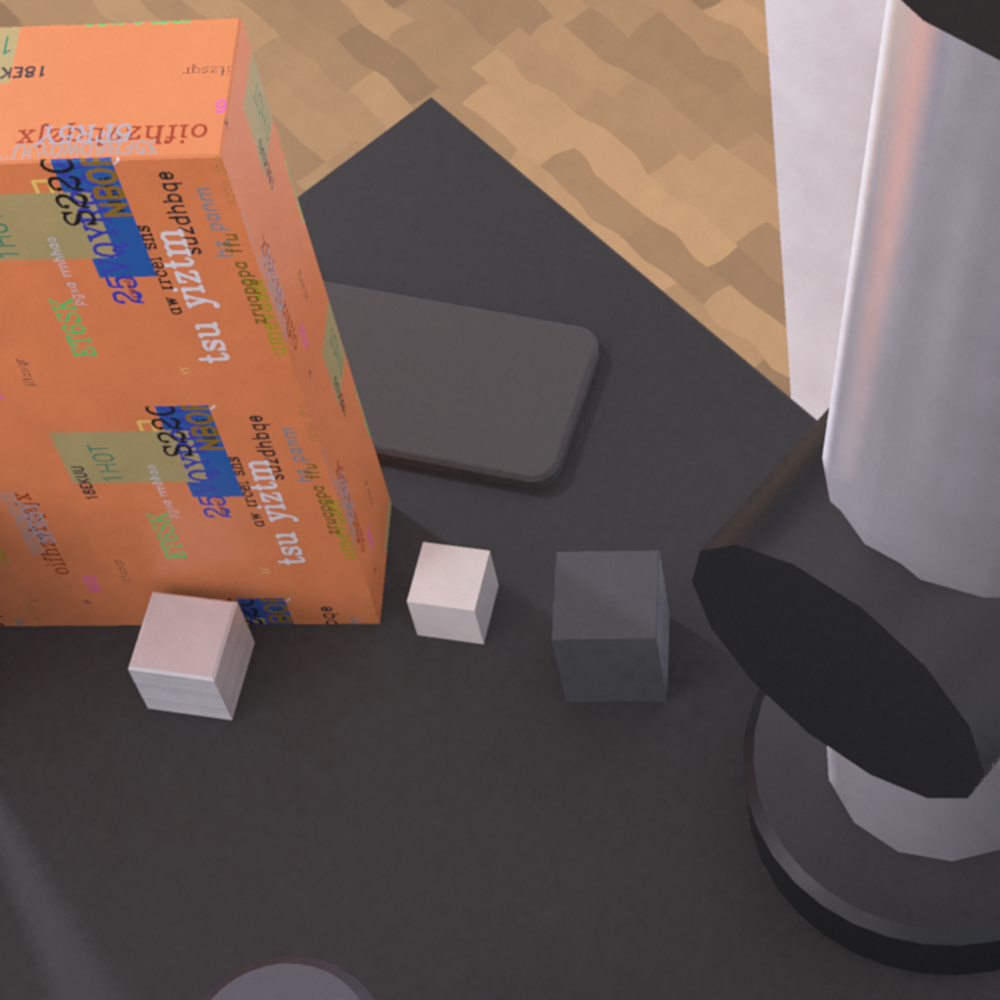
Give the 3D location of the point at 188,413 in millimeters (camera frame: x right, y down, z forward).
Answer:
(-106, -29, 928)

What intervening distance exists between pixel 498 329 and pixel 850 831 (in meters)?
0.274

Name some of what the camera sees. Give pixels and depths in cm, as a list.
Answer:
- block (453, 593): 102.1 cm

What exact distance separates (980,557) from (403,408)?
1.265 ft

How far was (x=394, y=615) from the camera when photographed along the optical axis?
3.444 feet

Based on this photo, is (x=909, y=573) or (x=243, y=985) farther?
(x=243, y=985)

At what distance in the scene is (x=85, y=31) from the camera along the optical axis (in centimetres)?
83.9

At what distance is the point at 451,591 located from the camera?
3.352ft

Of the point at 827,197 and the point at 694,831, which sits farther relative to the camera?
the point at 827,197

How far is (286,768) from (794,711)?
0.242m

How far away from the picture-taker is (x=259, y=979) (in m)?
0.846

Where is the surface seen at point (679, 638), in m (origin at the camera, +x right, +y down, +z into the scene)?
(0.068, 0.052, 1.029)

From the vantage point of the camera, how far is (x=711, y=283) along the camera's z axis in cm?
217.6

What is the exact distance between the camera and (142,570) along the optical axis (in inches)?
40.30

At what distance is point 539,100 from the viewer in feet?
7.536

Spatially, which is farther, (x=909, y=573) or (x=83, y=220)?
(x=83, y=220)

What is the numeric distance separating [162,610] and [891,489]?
37.3 centimetres

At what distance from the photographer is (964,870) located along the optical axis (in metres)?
0.928
